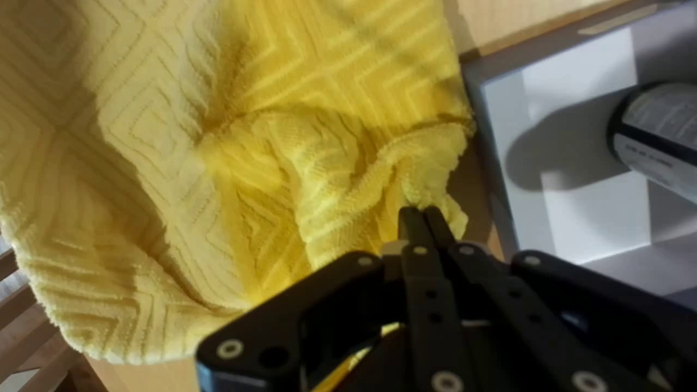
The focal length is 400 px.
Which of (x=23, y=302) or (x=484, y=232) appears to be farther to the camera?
(x=23, y=302)

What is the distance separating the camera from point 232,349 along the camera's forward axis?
0.086 meters

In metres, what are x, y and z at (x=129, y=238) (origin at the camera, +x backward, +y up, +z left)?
(-0.240, -0.025, 0.133)

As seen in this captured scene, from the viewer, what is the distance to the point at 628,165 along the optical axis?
8.66 inches

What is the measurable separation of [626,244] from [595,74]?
0.382 feet

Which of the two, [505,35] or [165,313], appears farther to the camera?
[165,313]

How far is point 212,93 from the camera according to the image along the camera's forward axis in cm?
20.8

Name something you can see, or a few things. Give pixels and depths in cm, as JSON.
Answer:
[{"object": "towel", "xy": [326, 71], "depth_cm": 19.6}]

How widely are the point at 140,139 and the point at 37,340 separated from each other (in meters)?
0.401

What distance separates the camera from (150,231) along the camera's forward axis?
0.793ft

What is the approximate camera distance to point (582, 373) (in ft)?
0.232

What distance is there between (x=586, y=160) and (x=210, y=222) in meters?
0.223

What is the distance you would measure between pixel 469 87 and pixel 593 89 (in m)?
0.082

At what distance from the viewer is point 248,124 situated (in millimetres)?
206

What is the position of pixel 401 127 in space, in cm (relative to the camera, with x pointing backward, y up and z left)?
(-19.9, 3.5, -2.5)

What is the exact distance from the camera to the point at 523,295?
0.319 ft

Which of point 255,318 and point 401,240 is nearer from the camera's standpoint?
point 255,318

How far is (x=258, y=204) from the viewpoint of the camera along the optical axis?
22.6 cm
